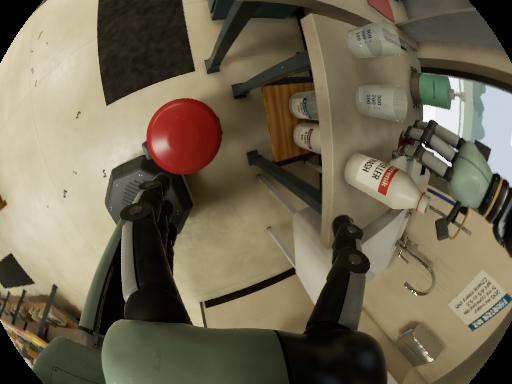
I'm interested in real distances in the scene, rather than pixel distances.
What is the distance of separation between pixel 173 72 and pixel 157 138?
22.30 inches

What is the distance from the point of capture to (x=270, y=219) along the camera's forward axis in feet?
4.738

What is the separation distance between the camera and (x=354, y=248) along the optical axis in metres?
0.091

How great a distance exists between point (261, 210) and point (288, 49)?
4.103 ft

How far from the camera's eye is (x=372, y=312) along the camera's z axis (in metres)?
1.070

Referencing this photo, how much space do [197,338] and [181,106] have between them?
65.4 centimetres

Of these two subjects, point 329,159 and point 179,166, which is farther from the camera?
point 179,166

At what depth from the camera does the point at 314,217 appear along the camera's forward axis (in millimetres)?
719

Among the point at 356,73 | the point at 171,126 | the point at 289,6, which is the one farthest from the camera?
the point at 289,6

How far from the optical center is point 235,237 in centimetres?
139.8

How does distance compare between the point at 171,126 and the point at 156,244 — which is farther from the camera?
the point at 171,126

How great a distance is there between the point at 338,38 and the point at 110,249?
1.003m

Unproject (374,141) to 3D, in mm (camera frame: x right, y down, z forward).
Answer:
(317, -135, 372)

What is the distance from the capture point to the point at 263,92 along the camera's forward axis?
75.3 centimetres

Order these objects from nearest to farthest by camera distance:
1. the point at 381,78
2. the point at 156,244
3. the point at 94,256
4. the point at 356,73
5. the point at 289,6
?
the point at 156,244 → the point at 356,73 → the point at 381,78 → the point at 289,6 → the point at 94,256

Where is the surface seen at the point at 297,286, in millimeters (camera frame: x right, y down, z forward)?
(451, 1026, 1646)

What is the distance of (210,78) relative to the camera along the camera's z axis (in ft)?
2.811

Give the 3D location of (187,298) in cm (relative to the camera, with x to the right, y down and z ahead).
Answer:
(-75.3, 117.0, 154.4)

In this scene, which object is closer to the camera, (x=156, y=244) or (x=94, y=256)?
(x=156, y=244)

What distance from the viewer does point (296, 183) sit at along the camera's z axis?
689 mm

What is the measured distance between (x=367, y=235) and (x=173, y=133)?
802 mm

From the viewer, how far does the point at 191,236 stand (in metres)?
1.252

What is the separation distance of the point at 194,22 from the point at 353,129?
1.127m
